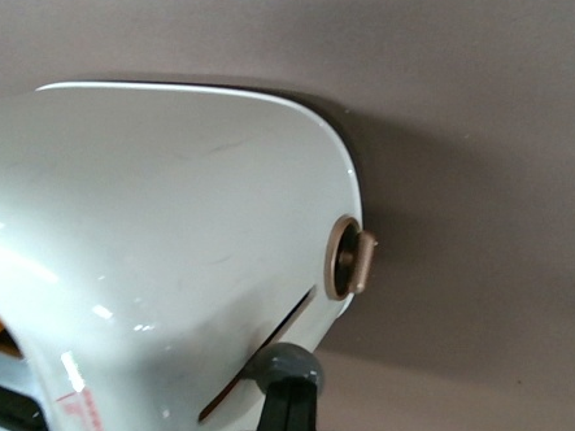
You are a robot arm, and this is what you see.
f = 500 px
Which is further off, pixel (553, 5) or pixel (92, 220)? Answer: pixel (553, 5)
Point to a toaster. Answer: (156, 243)
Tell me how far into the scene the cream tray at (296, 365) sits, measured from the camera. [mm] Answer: cream tray not found
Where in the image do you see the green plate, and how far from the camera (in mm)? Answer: no green plate in view
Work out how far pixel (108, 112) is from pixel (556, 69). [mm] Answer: 191
